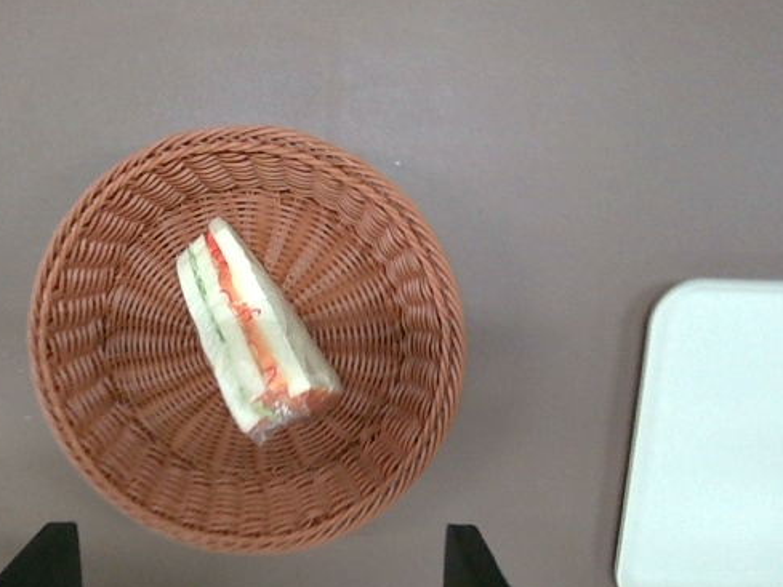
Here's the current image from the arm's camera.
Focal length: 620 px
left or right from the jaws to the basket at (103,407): left
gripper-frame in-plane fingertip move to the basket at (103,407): 14.1 centimetres to the left / 4.9 centimetres down
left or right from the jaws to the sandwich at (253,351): left
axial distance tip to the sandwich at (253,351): 19.8 centimetres
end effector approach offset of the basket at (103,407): 29.0 centimetres
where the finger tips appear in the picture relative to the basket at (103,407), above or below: below
